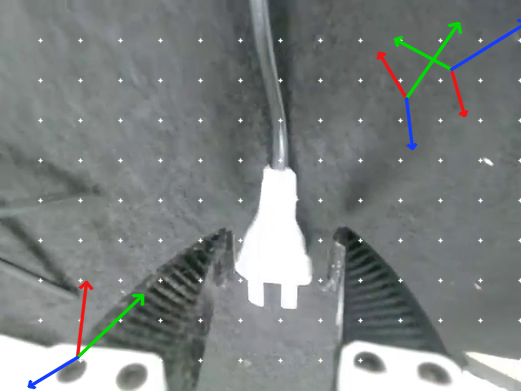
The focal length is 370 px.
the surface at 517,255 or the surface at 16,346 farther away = the surface at 16,346
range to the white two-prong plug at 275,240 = 5 inches
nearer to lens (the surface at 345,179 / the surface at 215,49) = the surface at 215,49
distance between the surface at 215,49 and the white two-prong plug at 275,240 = 2 inches
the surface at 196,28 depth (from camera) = 4 inches
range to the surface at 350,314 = 3 inches
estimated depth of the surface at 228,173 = 5 inches
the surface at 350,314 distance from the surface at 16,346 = 6 inches
